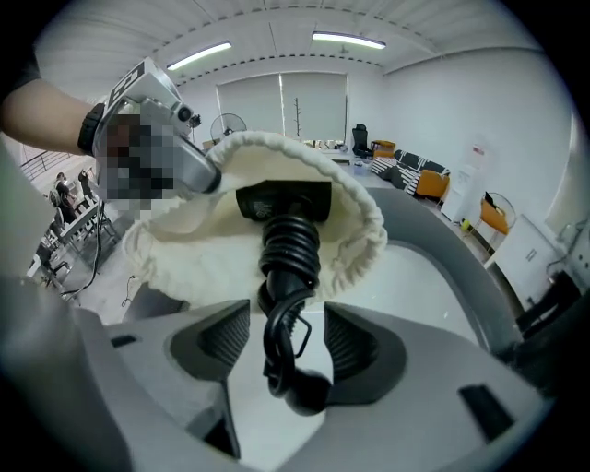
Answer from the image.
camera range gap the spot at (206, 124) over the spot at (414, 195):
115 cm.
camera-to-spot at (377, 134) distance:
298 cm.
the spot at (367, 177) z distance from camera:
268 cm.
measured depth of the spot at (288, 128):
328 cm.
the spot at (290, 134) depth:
337 cm.
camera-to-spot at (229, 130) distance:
234 cm.
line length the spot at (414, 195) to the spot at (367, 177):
110 cm.
